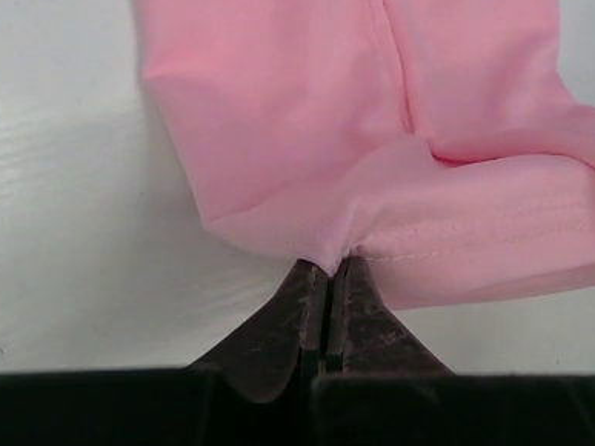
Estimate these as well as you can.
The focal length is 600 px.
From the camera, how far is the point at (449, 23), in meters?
0.297 meters
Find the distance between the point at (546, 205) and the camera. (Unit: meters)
0.182 meters
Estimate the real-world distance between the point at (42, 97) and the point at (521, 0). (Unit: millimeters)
243 millimeters
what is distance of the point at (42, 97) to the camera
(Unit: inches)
9.3 inches
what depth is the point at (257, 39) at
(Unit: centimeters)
26.3 centimeters
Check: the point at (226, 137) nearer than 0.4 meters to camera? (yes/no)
yes
